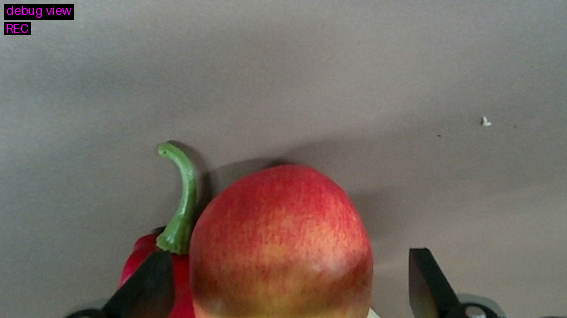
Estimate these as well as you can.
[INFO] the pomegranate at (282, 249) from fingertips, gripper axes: left by 0cm, then up by 2cm, then back by 3cm
